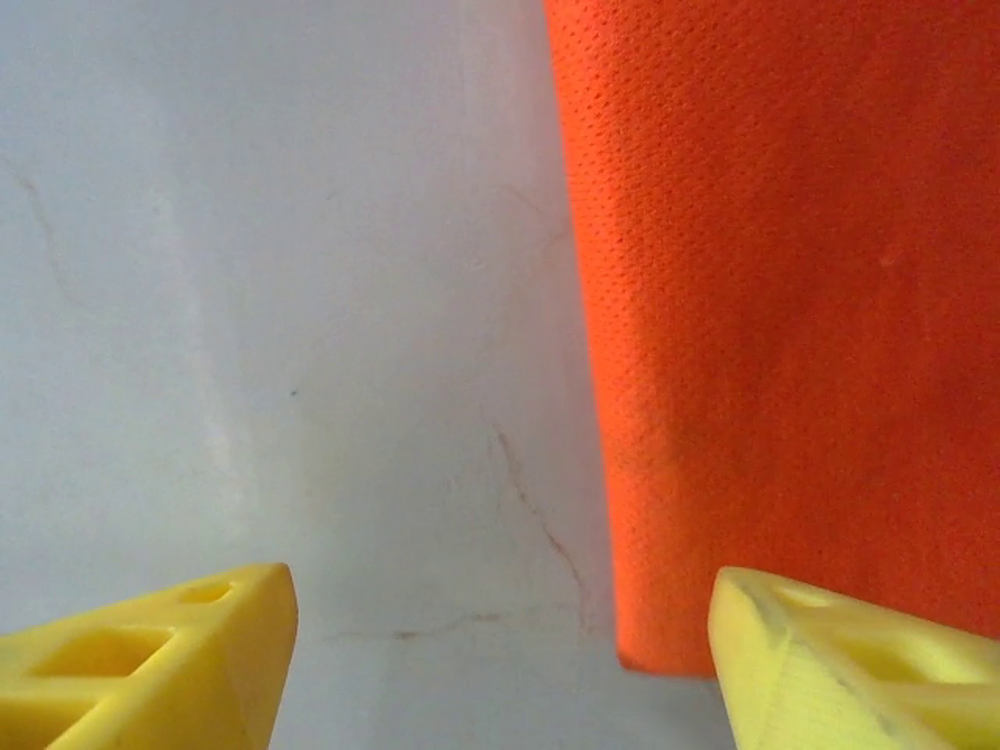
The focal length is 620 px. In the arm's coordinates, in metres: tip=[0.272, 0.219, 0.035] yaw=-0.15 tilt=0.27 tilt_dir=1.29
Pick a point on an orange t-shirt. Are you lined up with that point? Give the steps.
Orange t-shirt: at (780, 313)
Where the gripper would land: (501, 535)
Gap right in the picture ~ 0.044 m
Gap up in the picture ~ 0.042 m
Picture right, in the arm's axes = (cos(yaw), sin(yaw)) = (cos(-0.15), sin(-0.15)) = (0.989, -0.149)
Picture up, in the arm's axes = (-sin(yaw), cos(yaw)) = (0.149, 0.989)
Move = gap right * picture right + gap up * picture up = 0.044 * (0.989, -0.149) + 0.042 * (0.149, 0.989) = (0.050, 0.035) m
Target = tip + move = (0.272, 0.219) + (0.050, 0.035) = (0.322, 0.254) m
Length of the move = sqrt(0.050**2 + 0.035**2) = 0.061 m
Lined up (within 0.02 m)? 0.061 >= 0.02, so no
